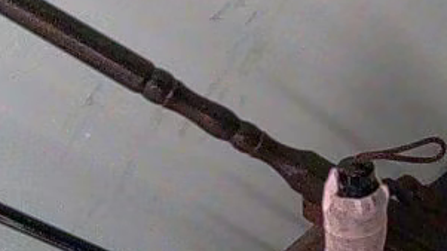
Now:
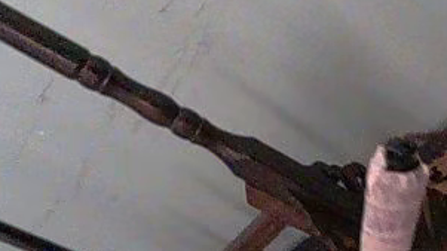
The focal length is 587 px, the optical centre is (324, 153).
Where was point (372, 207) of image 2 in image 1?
moved
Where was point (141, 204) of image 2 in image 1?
[182, 206]
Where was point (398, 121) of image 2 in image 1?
[445, 130]
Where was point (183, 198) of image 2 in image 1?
[224, 201]
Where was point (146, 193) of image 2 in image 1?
[187, 196]
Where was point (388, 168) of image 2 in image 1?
moved
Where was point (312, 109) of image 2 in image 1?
[359, 117]
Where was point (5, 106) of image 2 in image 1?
[53, 108]
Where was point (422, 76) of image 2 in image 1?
out of view
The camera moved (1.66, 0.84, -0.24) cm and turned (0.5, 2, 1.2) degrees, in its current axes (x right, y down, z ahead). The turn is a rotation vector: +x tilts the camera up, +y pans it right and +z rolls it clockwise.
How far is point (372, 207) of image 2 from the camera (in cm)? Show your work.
In image 1: it moved, so can't triangulate
Estimated depth ~ 14.9 cm
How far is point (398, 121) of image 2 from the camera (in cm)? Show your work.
In image 1: (445, 130)
Lens distortion: small
Without the rotation = (445, 130) rotated by (-0.5, -2, -1.2) degrees = (423, 133)
Disparity in x = 423 - 398 = 25 px
Pixels from centre = 423 - 324 = 99 px
Depth = (focal length * move right - pixels from centre * move ahead) / disparity = (587 * 1.66 - 99 * (-0.24)) / 25 = (974.42 - (-23.76)) / 25 = 998.18 / 25 = 39.9 cm
